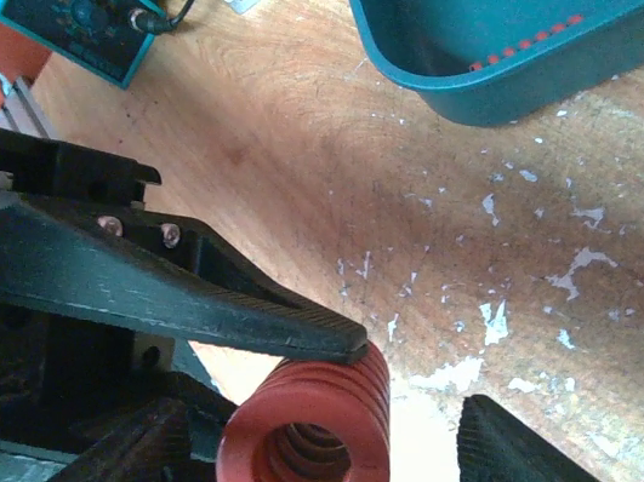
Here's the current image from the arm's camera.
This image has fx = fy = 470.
Pixel x=605, y=406 or the large red coil spring at x=306, y=453: which one is farther away from the camera? Tell me briefly.
Looks like pixel x=605, y=406.
More than 800 millimeters between the camera and pixel x=235, y=67?
no
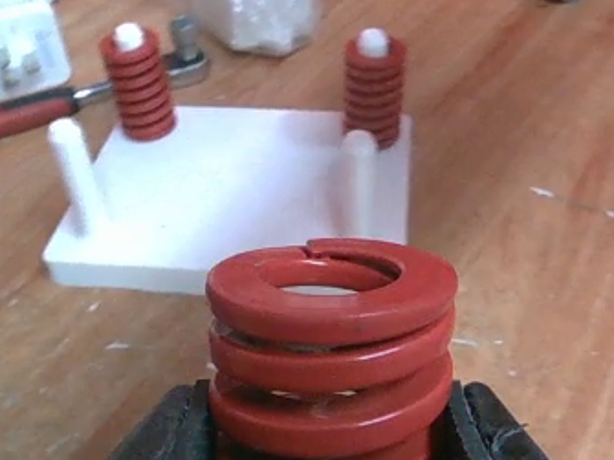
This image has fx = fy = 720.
The bare white pegs at x=77, y=178 or the large red coil spring at x=330, y=398: which one is farther away from the camera? Tell me briefly.
Looks like the bare white pegs.
More than 100 millimeters between the camera and the flat white plastic peg plate at x=224, y=198?
yes
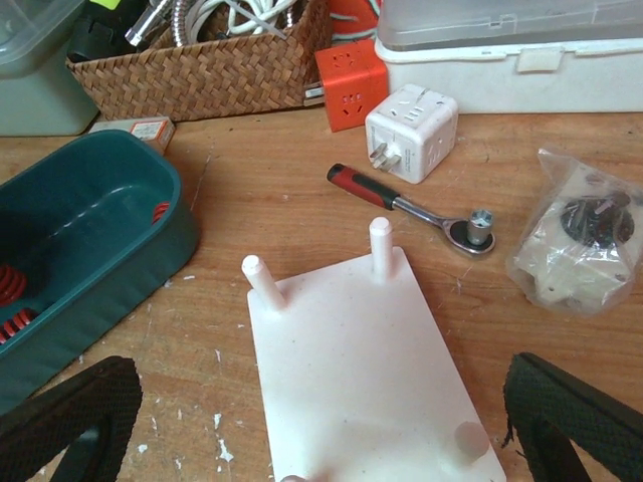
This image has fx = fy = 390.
The white plug cube at x=412, y=131 or the white peg plate at x=362, y=372: which one is farther away from the camera? Tell me briefly.
Looks like the white plug cube.
More than 600 millimeters between the camera and the orange cube at x=352, y=85?
no
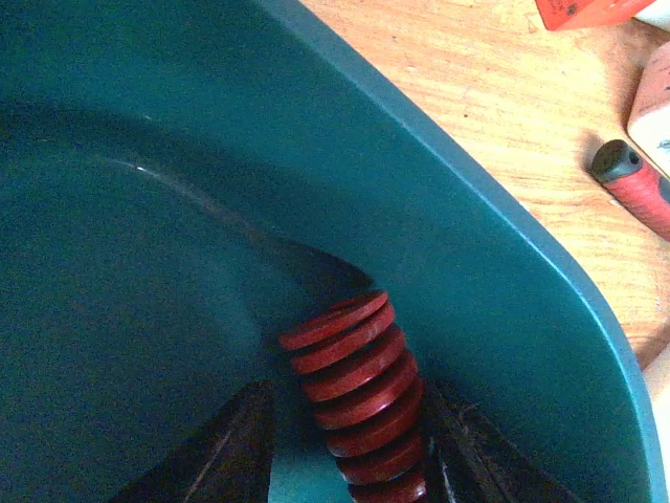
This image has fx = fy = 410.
Pixel x=242, y=369 or pixel x=391, y=200: which one is farther away from the camera? Tell me briefly.
Looks like pixel x=242, y=369.
More than 56 millimeters between the camera and the large spring at x=340, y=335?
yes
